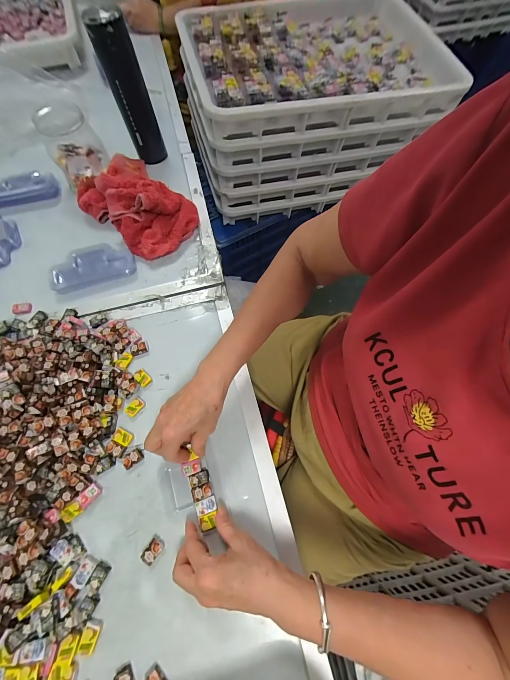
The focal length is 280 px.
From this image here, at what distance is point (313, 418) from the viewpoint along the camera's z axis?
418mm

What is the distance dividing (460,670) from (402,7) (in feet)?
4.454

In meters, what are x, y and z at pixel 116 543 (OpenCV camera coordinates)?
(-0.174, 0.256, 0.354)

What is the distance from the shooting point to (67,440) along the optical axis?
0.377 meters

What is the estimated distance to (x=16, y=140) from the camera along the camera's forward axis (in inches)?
25.98

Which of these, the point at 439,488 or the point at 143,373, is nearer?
the point at 439,488

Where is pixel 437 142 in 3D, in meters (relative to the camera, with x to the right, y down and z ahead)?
(0.126, -0.136, 0.194)

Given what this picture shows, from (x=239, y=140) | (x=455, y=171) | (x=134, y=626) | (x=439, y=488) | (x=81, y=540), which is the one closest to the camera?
(x=455, y=171)

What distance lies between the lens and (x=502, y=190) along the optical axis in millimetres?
164

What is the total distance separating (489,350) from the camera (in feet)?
0.591

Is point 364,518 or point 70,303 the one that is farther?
point 70,303

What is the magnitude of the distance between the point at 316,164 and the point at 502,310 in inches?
27.27

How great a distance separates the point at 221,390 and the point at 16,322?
0.376 meters

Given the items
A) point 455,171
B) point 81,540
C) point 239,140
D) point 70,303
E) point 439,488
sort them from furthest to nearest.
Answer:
point 239,140 → point 70,303 → point 81,540 → point 439,488 → point 455,171

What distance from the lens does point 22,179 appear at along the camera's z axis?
22.41 inches

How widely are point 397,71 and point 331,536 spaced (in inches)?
41.55

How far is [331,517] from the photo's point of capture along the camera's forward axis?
43.1 cm

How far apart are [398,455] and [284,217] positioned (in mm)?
781

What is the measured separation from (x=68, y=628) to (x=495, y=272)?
523mm

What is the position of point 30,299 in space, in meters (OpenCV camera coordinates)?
(-0.385, -0.070, 0.483)

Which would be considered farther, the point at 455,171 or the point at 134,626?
the point at 134,626

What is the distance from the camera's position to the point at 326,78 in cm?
61.9

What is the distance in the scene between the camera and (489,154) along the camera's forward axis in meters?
0.163
